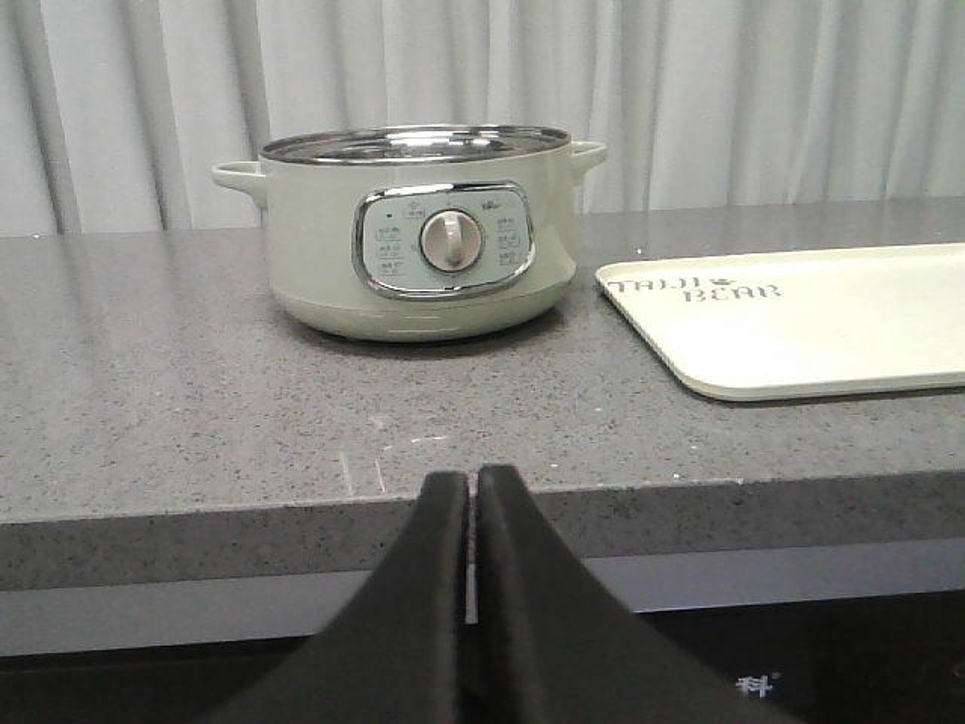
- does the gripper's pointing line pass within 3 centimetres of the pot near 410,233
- No.
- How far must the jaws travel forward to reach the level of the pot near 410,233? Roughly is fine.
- Ignoring sideways offset, the pot near 410,233 is ahead of the fingertips along the gripper's axis by 36 centimetres.
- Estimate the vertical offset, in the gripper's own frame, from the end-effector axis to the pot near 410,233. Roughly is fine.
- For the arm to point straight at the pot near 410,233, its up/down shift in gripper coordinates is 4 centimetres down.
